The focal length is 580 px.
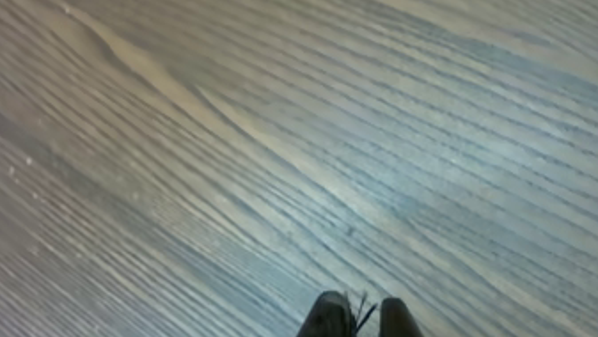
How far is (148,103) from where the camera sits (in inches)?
12.97

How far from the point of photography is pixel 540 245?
0.922ft

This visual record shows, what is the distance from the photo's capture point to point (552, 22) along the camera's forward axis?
0.952 feet

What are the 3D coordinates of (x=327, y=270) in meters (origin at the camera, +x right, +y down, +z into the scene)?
(0.016, 0.052, 0.301)

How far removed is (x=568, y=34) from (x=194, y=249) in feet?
0.753

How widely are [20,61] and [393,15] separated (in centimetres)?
21.5

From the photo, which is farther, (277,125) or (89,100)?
(89,100)

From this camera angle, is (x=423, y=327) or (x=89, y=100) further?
(x=89, y=100)

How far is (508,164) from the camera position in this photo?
0.288 meters

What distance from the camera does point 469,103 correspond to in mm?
295

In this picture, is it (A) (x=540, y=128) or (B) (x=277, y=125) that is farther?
(B) (x=277, y=125)

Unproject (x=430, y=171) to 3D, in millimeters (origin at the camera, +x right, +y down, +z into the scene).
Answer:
(69, 1, 296)

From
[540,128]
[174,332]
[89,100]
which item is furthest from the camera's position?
[89,100]

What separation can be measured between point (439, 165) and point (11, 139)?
0.237 metres

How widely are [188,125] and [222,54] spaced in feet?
0.142

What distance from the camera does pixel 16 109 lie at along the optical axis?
13.57 inches

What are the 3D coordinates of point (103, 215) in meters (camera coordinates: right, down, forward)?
(-0.103, 0.024, 0.328)

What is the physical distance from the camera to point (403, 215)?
0.296 meters

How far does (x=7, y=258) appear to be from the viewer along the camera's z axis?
33.6 centimetres

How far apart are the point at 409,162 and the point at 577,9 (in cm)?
12.4

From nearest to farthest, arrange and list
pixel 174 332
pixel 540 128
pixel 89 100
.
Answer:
pixel 540 128, pixel 174 332, pixel 89 100

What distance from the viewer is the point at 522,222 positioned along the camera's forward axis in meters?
0.284

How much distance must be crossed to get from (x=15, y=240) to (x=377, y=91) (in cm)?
21.1
